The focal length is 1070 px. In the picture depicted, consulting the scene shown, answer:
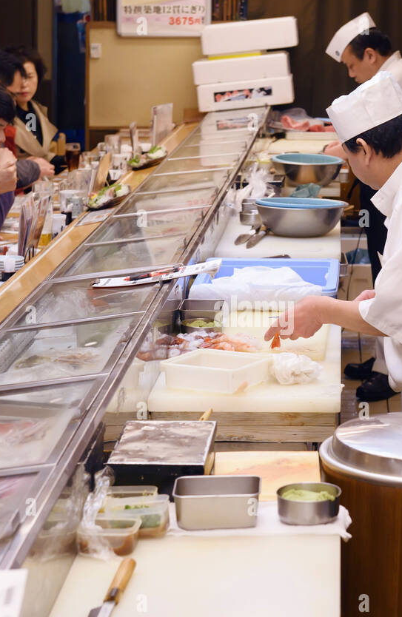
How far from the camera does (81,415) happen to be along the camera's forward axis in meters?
2.22

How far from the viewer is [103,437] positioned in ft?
7.36

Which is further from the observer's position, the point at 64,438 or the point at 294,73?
the point at 294,73

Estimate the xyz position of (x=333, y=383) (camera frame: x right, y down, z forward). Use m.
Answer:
(0.35, 0.20, 2.82)

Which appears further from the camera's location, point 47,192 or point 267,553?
point 47,192

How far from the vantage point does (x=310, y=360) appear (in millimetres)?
2915

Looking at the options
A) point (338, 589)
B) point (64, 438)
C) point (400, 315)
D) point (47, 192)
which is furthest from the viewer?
point (47, 192)

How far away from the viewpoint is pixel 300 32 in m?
9.07

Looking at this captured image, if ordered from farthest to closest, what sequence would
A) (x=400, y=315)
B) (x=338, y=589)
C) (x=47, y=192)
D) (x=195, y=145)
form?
1. (x=195, y=145)
2. (x=47, y=192)
3. (x=400, y=315)
4. (x=338, y=589)

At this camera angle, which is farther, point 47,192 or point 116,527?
point 47,192

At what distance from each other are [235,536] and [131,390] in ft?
2.17

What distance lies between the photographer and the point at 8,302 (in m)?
3.37

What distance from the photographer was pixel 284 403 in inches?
106

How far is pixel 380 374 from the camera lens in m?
5.83

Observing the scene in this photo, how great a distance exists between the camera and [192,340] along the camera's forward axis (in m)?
3.16

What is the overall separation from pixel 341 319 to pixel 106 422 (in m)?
0.79

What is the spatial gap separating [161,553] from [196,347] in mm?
1198

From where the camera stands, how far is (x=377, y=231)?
5875mm

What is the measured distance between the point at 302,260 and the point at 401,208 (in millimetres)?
1469

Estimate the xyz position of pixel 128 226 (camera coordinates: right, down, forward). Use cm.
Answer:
(-29, -33, 433)

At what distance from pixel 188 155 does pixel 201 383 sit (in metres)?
3.70

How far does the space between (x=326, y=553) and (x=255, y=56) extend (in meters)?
7.19

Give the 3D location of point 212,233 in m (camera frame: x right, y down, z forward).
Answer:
(0.05, -0.30, 4.36)
